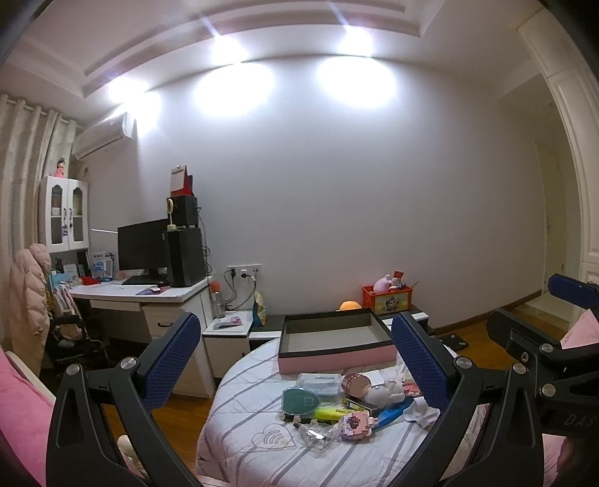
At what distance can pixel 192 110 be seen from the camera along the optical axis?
1.565 metres

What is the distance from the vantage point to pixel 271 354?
56.9cm

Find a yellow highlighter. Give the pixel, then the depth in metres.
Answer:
(335, 413), 0.313 metres

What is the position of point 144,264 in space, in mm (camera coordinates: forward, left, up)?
(1473, 1120, -136)

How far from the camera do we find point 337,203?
1.609m

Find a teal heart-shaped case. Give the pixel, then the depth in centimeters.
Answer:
(301, 401), 33.7 centimeters

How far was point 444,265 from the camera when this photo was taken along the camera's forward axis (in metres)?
1.638

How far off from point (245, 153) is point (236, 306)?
1.148 metres

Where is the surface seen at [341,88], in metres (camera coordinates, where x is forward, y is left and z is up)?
(1.545, -0.397, 1.293)

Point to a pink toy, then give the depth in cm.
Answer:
(355, 423), 27.6 cm

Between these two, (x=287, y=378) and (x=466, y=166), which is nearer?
(x=287, y=378)

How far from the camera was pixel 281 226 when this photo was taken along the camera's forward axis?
1623 millimetres

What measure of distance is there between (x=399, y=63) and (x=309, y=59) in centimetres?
88.4

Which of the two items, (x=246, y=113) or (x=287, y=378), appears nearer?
(x=287, y=378)

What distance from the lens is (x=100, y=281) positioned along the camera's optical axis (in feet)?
5.104

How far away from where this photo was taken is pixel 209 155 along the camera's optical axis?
159.0 cm

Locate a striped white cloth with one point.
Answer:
(262, 460)

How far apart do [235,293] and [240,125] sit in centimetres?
127.9

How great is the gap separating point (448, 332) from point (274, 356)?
74.14 inches

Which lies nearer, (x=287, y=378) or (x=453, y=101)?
(x=287, y=378)

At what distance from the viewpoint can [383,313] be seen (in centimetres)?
144.1
